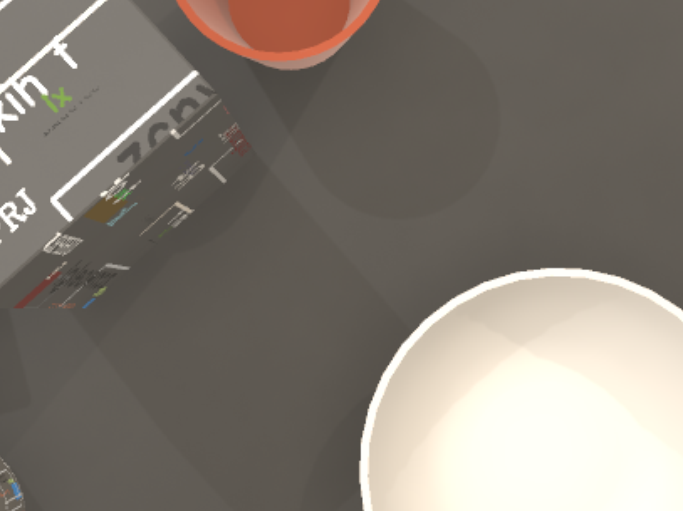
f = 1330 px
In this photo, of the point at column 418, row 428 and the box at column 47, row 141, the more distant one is the point at column 418, row 428.
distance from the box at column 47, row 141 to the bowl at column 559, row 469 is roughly 24.9cm
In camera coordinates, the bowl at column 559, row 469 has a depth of 52.3cm.
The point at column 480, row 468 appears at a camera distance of 52.3cm.
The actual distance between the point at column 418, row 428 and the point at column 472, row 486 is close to 3.4cm.
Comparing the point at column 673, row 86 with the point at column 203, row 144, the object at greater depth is the point at column 673, row 86.
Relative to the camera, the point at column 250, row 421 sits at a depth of 52.9cm.
